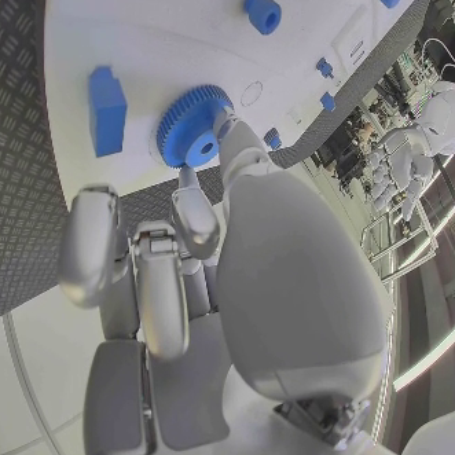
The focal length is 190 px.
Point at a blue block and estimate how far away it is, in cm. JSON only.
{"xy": [105, 109], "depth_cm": 5.4}
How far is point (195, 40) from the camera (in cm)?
7.7
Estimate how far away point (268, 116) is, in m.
0.212
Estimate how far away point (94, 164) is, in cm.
9.4
